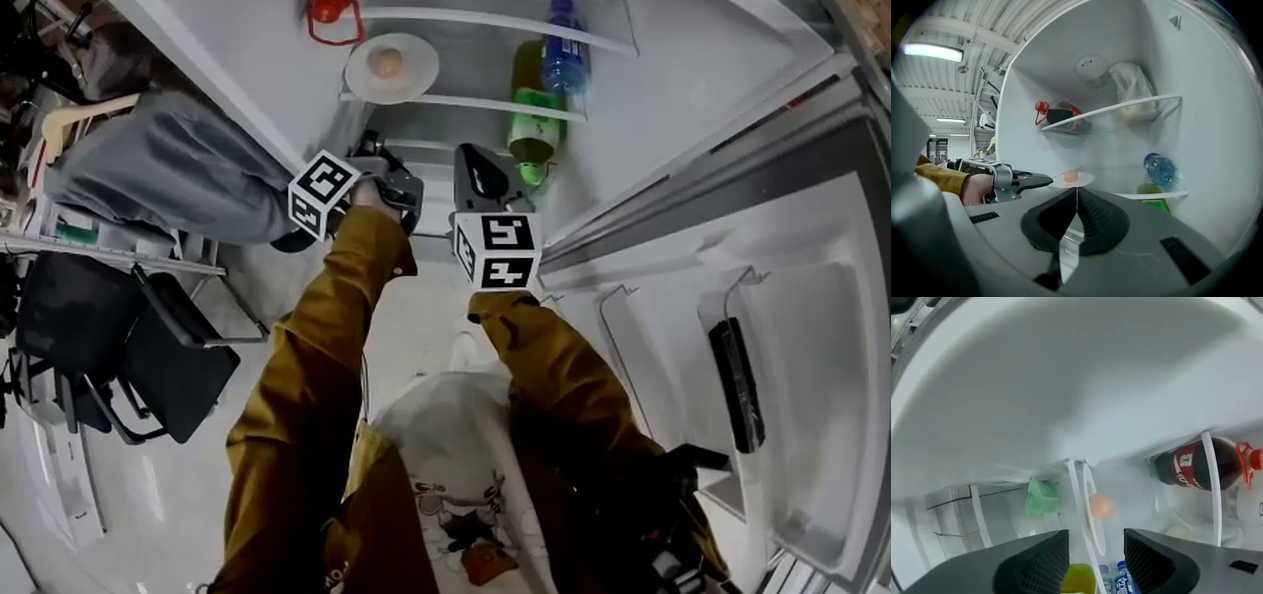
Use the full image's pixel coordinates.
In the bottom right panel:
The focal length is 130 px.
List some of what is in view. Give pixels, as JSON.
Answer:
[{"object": "egg", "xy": [1099, 505]}]

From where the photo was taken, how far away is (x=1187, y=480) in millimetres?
191

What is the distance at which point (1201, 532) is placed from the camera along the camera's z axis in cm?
19.8

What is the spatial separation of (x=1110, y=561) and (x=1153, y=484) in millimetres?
322

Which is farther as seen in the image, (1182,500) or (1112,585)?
(1182,500)

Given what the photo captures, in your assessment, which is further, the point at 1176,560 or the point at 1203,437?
the point at 1203,437

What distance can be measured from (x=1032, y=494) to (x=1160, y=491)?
16.01 inches

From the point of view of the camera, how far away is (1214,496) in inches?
4.42

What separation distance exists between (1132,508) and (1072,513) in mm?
211

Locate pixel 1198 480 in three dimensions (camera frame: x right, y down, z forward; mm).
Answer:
(215, 56, 158)

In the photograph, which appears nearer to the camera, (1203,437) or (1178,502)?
(1203,437)

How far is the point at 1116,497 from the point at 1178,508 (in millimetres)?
236

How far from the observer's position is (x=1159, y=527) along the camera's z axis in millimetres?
332

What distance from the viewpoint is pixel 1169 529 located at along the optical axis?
0.29 m

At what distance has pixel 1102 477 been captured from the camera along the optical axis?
407 millimetres

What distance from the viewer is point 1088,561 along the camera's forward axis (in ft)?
1.04

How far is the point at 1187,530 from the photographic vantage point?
0.24 m

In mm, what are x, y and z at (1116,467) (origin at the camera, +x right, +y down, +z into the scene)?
(130, 72, 405)
